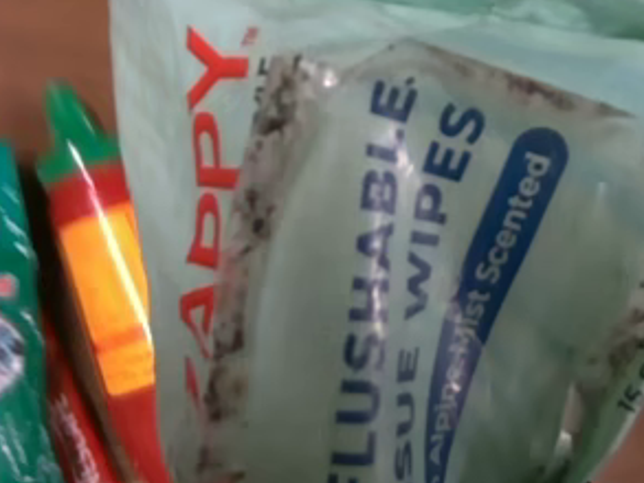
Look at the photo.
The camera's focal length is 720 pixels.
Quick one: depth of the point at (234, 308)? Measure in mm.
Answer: 65mm
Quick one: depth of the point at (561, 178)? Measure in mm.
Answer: 67mm
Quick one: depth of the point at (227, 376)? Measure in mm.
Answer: 65mm
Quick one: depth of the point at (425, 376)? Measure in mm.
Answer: 66mm
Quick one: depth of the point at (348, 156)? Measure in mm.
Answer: 62mm
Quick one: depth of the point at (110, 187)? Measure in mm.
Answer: 303mm
